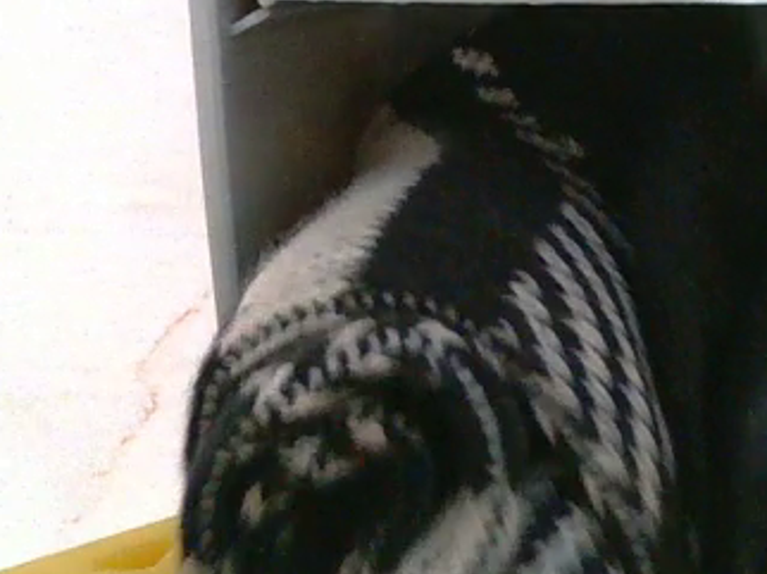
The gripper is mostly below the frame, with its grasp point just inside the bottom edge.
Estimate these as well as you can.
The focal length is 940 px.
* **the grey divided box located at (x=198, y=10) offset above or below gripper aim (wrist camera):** 0.051 m up
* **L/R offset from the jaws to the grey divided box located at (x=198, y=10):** 0.029 m to the left
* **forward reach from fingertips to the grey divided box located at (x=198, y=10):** 0.015 m
